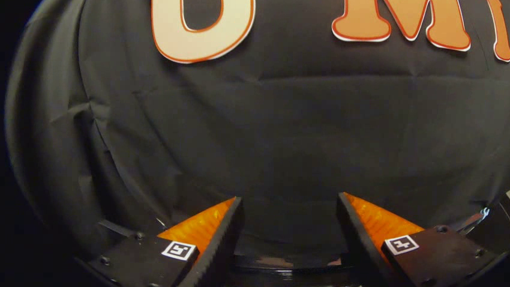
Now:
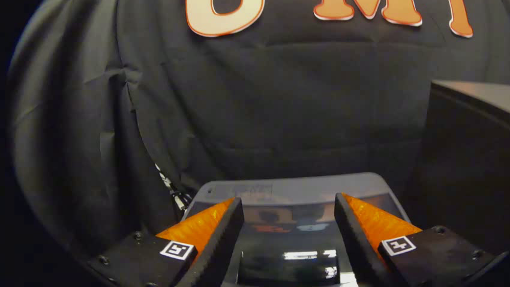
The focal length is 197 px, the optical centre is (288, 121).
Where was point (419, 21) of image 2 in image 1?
[468, 46]
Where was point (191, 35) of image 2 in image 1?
[161, 59]
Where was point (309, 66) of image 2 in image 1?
[321, 110]
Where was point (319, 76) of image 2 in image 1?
[333, 123]
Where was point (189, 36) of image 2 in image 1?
[159, 59]
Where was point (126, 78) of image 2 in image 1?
[94, 115]
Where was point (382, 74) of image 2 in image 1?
[415, 119]
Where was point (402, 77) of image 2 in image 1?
[438, 121]
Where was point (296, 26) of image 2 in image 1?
[303, 51]
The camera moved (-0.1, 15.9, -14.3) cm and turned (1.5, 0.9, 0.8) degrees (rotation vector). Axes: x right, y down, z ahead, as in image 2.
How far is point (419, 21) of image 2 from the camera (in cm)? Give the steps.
In image 1: (468, 46)
Lens distortion: too large to triangulate
Depth ≈ 43.0 cm
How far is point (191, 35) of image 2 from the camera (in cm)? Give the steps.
In image 1: (161, 59)
Lens distortion: too large to triangulate
Depth ≈ 51.4 cm
